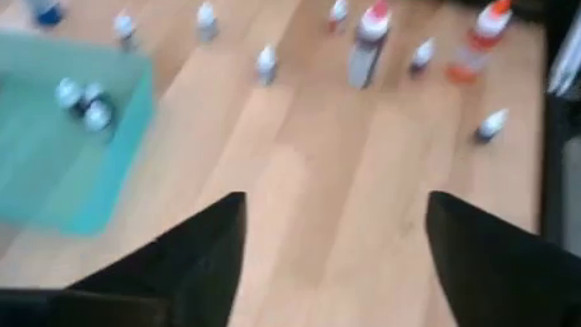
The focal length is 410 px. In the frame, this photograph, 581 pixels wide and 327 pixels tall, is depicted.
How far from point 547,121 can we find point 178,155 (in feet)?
1.426

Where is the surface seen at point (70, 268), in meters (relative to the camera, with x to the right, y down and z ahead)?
(-0.199, 0.095, 0.377)

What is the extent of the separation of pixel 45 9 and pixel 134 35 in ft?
0.374

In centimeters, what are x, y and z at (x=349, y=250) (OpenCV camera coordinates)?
(5.6, 8.4, 40.3)

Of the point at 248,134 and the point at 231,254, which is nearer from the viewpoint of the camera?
the point at 231,254

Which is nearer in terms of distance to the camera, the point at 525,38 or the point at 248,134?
the point at 248,134

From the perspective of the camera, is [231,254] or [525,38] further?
[525,38]

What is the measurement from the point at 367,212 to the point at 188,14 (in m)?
0.348

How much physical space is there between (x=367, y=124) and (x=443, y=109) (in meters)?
0.099

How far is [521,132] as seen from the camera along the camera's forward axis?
484 mm

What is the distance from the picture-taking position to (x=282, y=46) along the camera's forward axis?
52.4cm

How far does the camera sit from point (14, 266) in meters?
0.374

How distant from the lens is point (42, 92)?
0.462m

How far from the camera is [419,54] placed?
48.6cm

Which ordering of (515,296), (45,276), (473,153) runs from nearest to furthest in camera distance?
(515,296)
(45,276)
(473,153)

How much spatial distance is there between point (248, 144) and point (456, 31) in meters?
0.336

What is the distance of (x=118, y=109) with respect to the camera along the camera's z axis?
45.3cm

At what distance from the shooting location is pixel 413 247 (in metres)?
0.409

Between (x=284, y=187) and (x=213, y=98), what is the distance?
0.137m

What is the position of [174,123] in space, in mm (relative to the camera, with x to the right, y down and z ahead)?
(-130, -45, 459)

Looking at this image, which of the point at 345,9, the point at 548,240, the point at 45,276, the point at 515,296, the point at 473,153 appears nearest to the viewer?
the point at 515,296

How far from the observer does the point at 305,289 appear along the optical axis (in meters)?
0.383

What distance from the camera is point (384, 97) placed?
1.625ft
